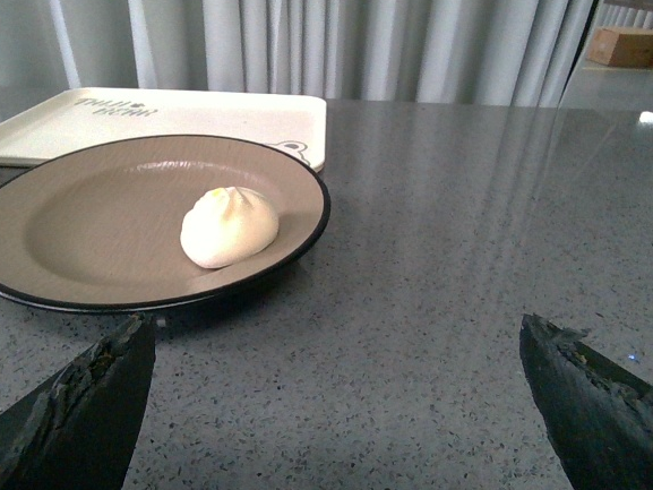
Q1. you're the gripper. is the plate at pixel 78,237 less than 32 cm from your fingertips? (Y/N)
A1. Y

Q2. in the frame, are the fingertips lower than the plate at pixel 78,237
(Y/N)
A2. Y

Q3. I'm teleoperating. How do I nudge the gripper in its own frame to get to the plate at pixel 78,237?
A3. left by 15.1 cm, down by 8.7 cm, forward by 18.0 cm

